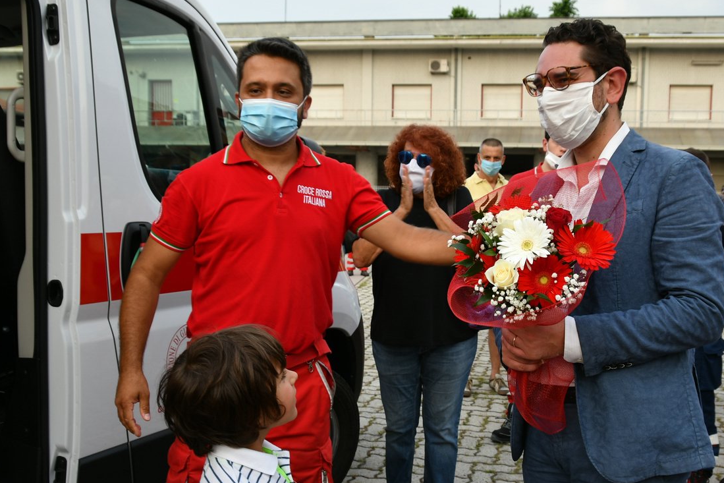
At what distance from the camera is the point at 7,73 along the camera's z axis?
11.6 feet

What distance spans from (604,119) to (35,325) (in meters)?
2.16

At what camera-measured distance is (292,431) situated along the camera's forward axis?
7.73 ft

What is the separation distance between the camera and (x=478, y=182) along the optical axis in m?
6.20

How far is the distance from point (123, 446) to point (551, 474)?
1.72 meters

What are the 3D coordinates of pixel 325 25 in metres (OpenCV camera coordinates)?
(-1.61, -9.68, 31.75)

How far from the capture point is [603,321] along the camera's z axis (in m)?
1.70

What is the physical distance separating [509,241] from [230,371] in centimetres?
73

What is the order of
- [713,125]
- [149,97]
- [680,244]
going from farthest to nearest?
[713,125], [149,97], [680,244]

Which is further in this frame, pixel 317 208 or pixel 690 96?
pixel 690 96

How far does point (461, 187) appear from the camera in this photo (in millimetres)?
3742

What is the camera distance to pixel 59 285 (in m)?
2.65

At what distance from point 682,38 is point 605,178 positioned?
96.9 ft

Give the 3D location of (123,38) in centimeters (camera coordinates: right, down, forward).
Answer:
(-98, -84, 301)

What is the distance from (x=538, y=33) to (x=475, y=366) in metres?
24.9

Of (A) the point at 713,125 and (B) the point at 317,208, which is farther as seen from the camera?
(A) the point at 713,125

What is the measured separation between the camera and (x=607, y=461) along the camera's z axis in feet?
5.68

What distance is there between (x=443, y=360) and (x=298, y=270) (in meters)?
1.39

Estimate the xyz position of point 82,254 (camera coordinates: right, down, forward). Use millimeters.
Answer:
(-1033, 51, 2684)

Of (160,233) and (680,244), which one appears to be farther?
(160,233)

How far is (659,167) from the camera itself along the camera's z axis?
1.77 m

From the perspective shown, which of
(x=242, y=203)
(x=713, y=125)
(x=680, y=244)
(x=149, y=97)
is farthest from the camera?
(x=713, y=125)

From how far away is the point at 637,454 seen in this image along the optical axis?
1701 mm
